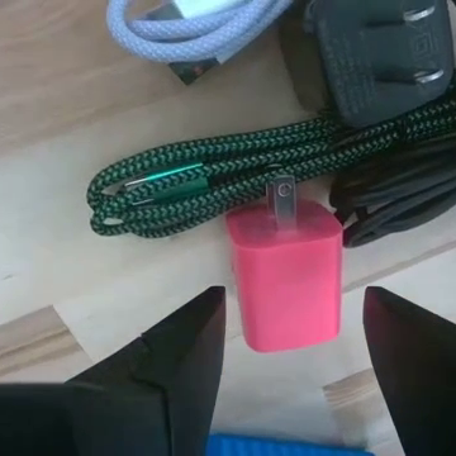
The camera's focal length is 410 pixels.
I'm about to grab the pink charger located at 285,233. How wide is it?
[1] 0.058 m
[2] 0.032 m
[2] 0.032 m
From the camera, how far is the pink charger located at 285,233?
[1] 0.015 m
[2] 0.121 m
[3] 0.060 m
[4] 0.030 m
[2] 0.121 m
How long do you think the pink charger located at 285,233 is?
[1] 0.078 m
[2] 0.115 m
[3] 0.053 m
[3] 0.053 m
